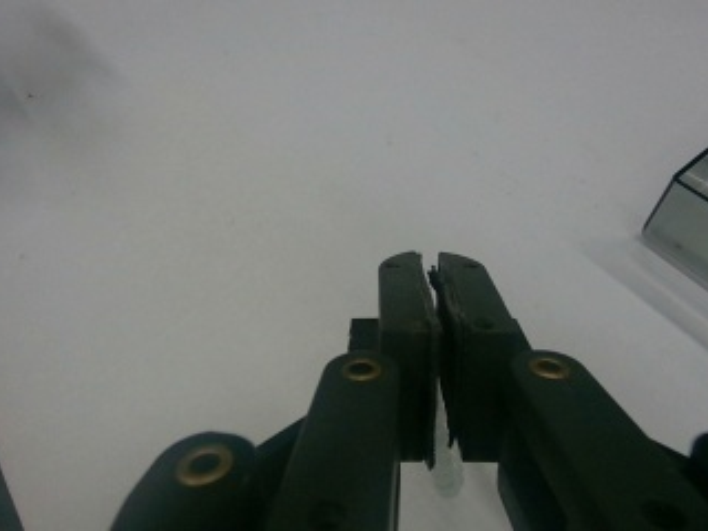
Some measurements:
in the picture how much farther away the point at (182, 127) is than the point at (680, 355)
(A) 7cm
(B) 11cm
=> B
